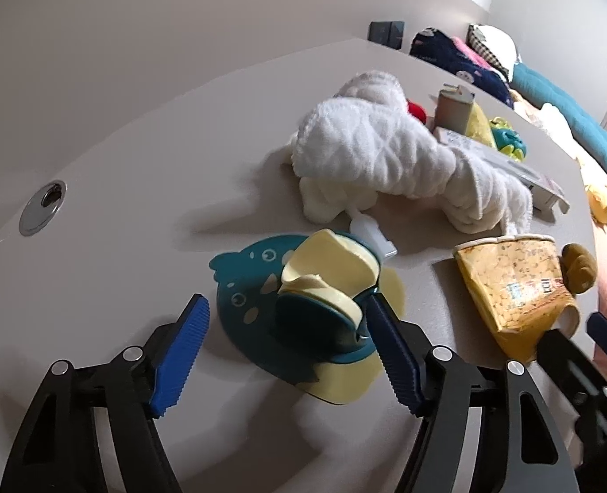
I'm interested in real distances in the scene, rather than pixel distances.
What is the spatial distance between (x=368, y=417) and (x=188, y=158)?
212mm

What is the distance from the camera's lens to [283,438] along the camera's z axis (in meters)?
0.102

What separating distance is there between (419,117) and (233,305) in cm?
22.0

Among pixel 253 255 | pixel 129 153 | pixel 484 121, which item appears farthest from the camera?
pixel 484 121

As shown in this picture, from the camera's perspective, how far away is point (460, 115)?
191mm

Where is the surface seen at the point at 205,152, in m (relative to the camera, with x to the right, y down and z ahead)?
(-0.078, -0.075, 0.199)

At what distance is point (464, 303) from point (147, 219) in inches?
8.25

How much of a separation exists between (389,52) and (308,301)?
500 millimetres

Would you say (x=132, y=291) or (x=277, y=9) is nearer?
(x=132, y=291)

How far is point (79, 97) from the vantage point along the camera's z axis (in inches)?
6.34

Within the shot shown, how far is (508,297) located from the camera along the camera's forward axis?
12.9 cm

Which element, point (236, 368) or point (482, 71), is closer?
point (236, 368)

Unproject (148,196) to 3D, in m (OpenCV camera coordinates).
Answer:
(-0.111, -0.035, 0.172)

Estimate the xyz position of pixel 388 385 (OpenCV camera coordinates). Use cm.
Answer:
(4.2, 6.8, 11.7)

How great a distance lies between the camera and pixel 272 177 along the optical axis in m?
0.187

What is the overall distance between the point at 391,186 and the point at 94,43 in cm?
28.0

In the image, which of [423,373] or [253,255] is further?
[253,255]

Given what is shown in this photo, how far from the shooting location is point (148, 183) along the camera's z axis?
0.180m

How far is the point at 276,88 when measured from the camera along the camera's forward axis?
266 millimetres

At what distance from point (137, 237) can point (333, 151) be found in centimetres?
13.1

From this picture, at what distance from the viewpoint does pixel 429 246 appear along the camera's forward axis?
163 millimetres

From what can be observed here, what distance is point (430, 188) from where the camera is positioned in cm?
13.9

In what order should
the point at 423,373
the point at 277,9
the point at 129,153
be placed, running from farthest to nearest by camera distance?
the point at 277,9 > the point at 129,153 > the point at 423,373
